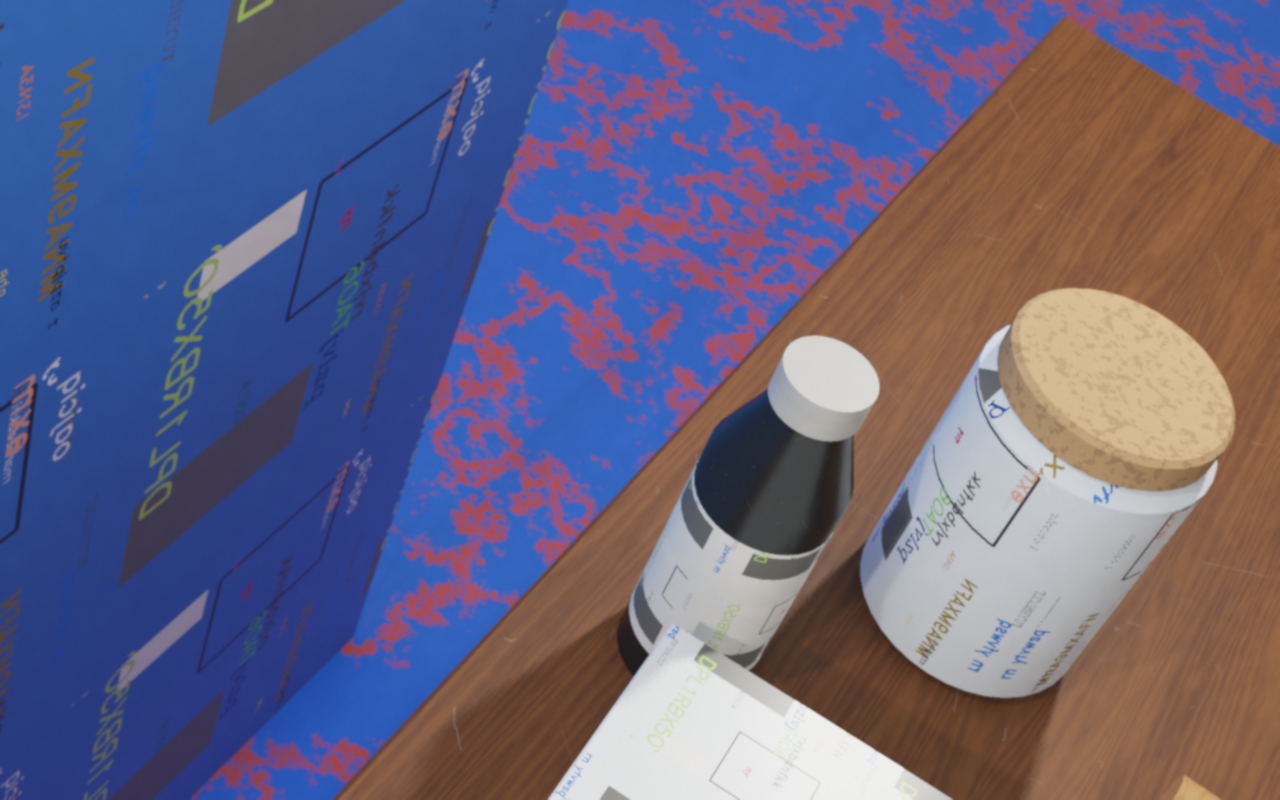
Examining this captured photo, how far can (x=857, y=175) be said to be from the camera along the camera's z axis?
7.642ft

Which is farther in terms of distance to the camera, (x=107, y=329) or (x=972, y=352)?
(x=107, y=329)

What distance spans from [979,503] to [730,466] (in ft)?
0.325

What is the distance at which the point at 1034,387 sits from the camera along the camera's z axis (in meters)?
0.626

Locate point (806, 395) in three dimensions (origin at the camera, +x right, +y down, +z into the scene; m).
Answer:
(0.048, -0.001, 0.576)

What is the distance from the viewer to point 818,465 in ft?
1.939

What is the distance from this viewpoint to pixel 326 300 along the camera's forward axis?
1158 millimetres

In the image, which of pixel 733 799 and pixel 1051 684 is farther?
pixel 1051 684

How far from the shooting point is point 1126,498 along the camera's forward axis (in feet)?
2.063

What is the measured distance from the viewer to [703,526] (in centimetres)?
61.4

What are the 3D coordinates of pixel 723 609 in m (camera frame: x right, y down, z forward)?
(0.026, 0.066, 0.628)

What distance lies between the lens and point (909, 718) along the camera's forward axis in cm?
69.1

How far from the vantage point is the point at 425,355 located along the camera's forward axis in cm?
138.8

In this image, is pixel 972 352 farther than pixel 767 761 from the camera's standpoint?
Yes

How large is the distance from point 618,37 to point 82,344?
5.006 ft

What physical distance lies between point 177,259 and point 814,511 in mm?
458

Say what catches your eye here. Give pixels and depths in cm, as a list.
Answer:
- jar (1046, 491): 63.1 cm

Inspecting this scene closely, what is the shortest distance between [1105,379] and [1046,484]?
0.131 feet
